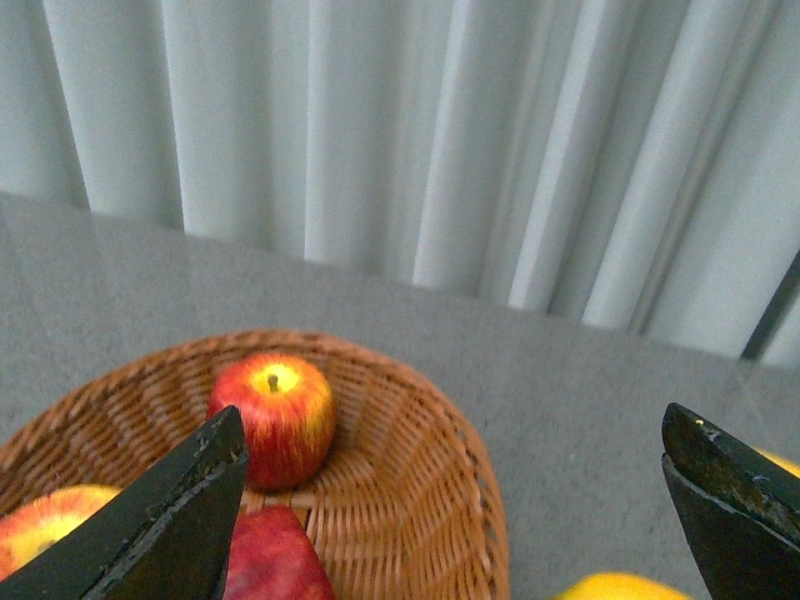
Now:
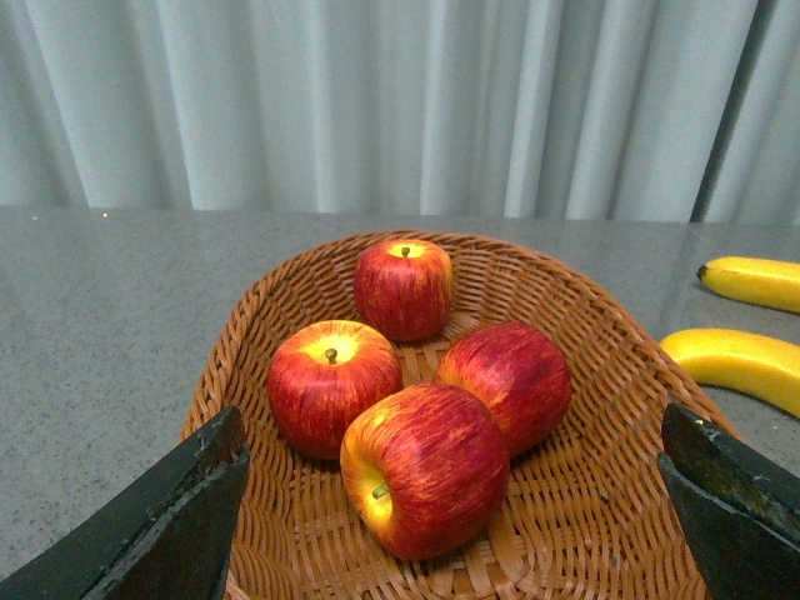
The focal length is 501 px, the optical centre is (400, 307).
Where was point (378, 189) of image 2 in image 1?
[376, 243]
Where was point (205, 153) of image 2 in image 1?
[198, 176]
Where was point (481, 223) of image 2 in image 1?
[474, 309]
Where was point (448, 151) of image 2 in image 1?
[451, 221]
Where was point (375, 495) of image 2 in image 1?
out of view
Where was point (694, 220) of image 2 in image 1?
[747, 357]
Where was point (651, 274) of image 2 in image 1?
[647, 434]
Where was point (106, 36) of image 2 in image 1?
[120, 43]
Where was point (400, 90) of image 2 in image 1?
[411, 142]
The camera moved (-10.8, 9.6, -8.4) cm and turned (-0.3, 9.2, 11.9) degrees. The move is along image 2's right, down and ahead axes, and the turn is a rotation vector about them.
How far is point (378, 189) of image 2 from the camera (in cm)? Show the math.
In image 1: (376, 243)
Lens distortion: small
Without the rotation = (376, 243) rotated by (0.3, -9.2, -11.9) degrees = (281, 254)
Shift in x = 281 − 378 = -97 px
Pixels from centre = 281 − 400 = -119 px
Depth = (focal length × move right − pixels from centre × move ahead) ÷ shift = (501 × (-10.8) − (-119) × (-8.4)) ÷ (-97) = (-5410.8 − 999.6) ÷ (-97) = -6410.4 ÷ (-97) = 66.1 cm
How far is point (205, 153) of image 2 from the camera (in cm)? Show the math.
In image 1: (198, 176)
Lens distortion: small
Without the rotation = (198, 176) rotated by (0.3, -9.2, -11.9) degrees = (71, 219)
Shift in x = 71 − 205 = -134 px
Pixels from centre = 71 − 400 = -329 px
Depth = (focal length × move right − pixels from centre × move ahead) ÷ shift = (501 × (-10.8) − (-329) × (-8.4)) ÷ (-134) = (-5410.8 − 2763.6) ÷ (-134) = -8174.4 ÷ (-134) = 61.0 cm
